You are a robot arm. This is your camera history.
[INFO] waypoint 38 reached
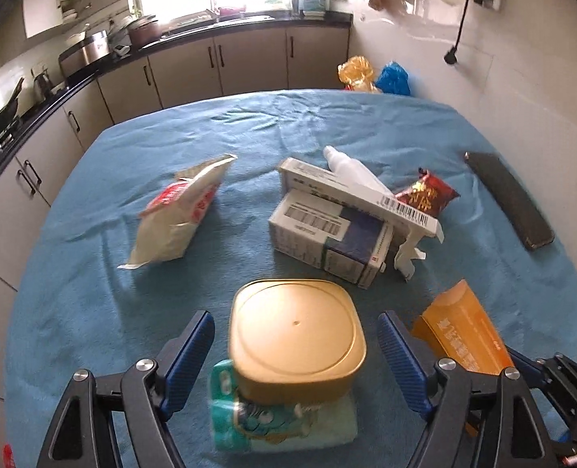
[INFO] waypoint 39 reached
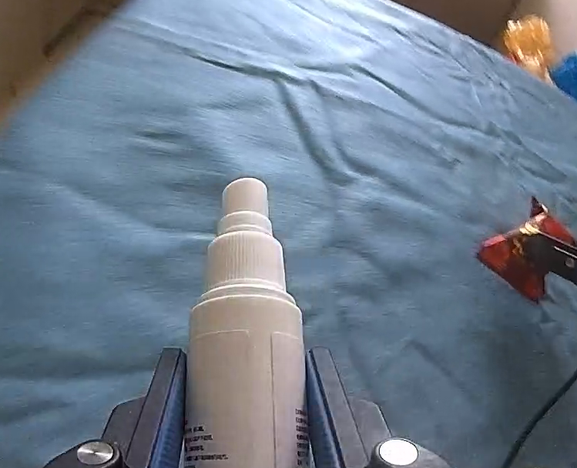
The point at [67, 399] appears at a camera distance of 0.17 metres.
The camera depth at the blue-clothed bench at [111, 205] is 0.24 metres.
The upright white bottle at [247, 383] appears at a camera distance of 0.10 metres.
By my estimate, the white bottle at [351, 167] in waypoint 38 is 0.20 metres from the camera.
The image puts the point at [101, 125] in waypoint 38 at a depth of 1.02 metres.
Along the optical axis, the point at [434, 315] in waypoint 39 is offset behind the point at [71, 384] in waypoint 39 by 0.09 metres.
